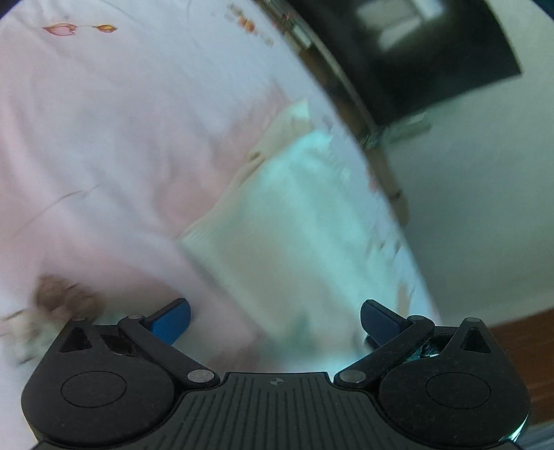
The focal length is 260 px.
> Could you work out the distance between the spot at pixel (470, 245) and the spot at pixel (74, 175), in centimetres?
170.4 centimetres.
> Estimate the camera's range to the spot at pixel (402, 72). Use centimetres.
68.1 centimetres.
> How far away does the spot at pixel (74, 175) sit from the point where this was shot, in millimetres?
94 millimetres.
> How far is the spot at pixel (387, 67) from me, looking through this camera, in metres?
0.691 metres.
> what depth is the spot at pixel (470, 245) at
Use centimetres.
124.4 centimetres.
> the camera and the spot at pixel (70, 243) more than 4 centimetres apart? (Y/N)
Y.
